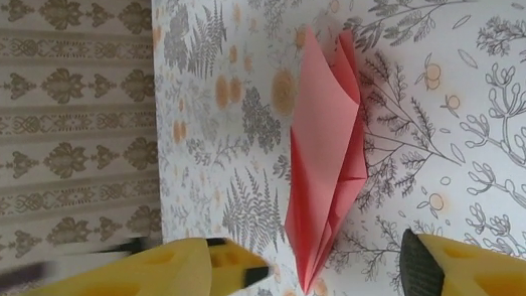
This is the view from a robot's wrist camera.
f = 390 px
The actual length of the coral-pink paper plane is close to 0.174 m.
